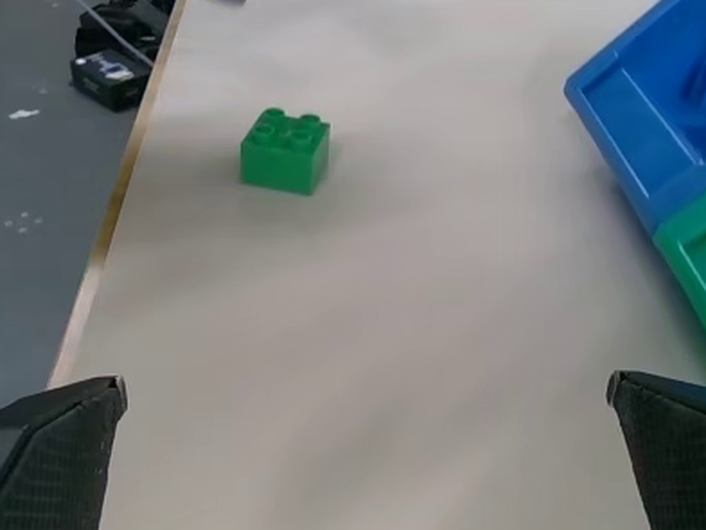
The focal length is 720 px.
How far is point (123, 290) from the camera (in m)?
0.247
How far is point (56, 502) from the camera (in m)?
0.077
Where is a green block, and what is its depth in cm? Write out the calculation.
Location: (282, 150)
Edges: (278, 189), (291, 117)
Apparent span = √((291 - 278)² + (189 - 117)²) = 73 px
True span ≈ 3.2 cm
Depth = focal length × true span / apparent span = 720 × 3.2 / 73 = 31.6 cm
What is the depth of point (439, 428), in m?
0.211
